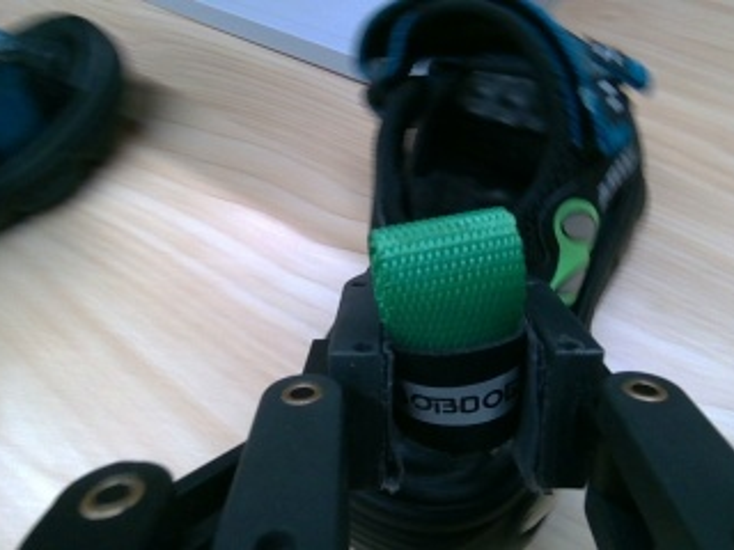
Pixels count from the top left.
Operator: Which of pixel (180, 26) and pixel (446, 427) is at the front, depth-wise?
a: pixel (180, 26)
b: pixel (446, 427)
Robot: b
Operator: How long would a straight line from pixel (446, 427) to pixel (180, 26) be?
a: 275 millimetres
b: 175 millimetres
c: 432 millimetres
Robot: a
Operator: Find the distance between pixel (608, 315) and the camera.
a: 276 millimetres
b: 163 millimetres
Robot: b
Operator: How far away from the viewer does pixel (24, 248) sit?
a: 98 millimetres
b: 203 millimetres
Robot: b
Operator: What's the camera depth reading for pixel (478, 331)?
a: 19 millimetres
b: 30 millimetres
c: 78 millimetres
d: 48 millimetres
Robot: c
